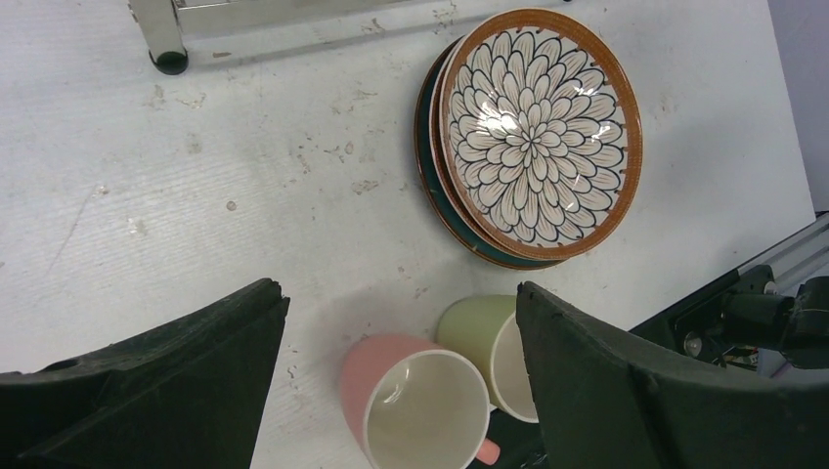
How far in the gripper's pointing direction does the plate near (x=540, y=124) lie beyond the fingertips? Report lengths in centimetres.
Approximately 23.4 centimetres.
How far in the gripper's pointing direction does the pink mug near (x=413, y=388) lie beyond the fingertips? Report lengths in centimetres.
Approximately 3.6 centimetres.
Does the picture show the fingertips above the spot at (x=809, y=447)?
Yes.
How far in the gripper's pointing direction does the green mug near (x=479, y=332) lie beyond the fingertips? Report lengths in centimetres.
Approximately 5.2 centimetres.
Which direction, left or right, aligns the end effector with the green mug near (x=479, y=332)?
Right, as far as I can tell.
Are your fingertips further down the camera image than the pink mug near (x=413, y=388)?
No.
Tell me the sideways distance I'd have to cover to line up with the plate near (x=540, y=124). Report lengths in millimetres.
115 millimetres to the right or so.
